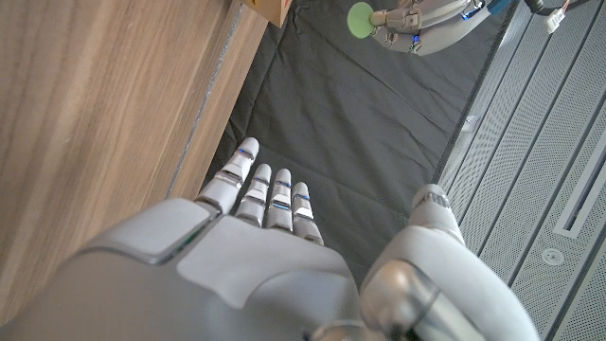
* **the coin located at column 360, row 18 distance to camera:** 32.9 cm
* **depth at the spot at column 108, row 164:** 21.5 cm
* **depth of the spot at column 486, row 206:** 143.3 cm
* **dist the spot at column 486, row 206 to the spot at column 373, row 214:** 111.7 cm
